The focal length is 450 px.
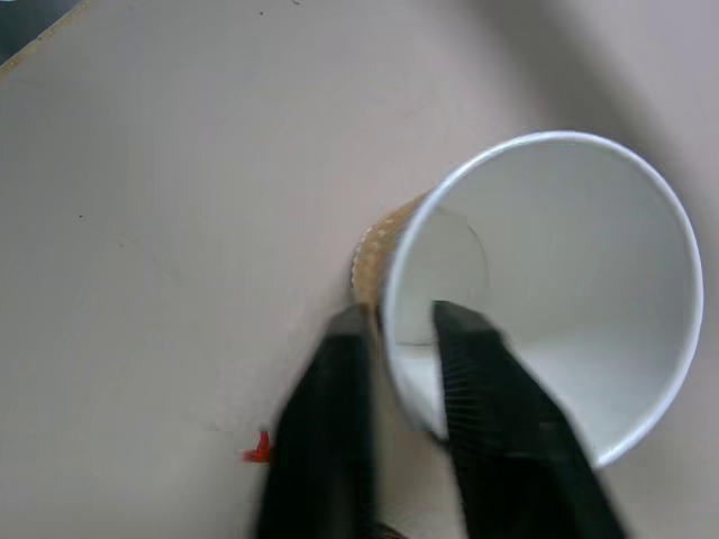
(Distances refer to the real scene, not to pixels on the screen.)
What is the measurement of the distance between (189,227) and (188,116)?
0.038 meters

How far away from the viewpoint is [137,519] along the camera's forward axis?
13.6 centimetres

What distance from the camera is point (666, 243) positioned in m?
0.097

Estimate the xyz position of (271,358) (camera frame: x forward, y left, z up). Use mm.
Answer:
(155, 29, -31)

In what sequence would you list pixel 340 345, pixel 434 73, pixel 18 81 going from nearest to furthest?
pixel 340 345, pixel 18 81, pixel 434 73

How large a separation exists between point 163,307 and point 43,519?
0.069 m

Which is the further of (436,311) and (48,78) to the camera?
(48,78)

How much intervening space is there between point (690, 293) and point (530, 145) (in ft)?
0.161

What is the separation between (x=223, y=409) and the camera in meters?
0.148

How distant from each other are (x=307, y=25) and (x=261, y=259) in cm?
9.0

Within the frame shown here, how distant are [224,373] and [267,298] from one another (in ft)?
0.096

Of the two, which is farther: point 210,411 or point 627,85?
point 627,85

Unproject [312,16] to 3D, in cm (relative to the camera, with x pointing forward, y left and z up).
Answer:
(16.6, 1.6, 9.6)

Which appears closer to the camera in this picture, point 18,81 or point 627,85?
point 18,81

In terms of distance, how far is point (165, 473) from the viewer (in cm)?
14.0

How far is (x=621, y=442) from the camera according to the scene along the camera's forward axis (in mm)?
94

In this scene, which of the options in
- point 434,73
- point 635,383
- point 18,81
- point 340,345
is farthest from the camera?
point 434,73

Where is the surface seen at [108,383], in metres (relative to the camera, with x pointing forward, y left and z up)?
(0.136, 0.076, -0.035)

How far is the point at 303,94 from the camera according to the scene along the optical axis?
16.3 centimetres

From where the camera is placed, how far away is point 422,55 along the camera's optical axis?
182mm

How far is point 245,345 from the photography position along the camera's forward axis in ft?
0.498

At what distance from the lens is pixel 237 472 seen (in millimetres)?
149

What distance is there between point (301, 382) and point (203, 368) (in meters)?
0.086
